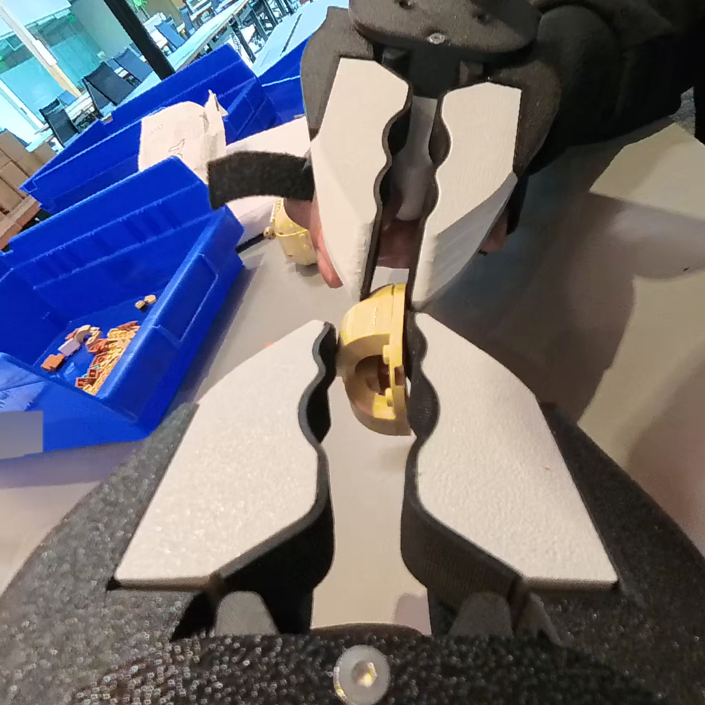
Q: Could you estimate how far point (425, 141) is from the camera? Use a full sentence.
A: The distance between the lens and point (425, 141) is 7.6 in.
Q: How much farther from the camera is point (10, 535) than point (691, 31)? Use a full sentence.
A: Along the viewing axis, point (10, 535) lies beyond point (691, 31) by 1.9 in.
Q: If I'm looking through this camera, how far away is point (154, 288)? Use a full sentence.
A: Point (154, 288) sits 19.0 in from the camera.
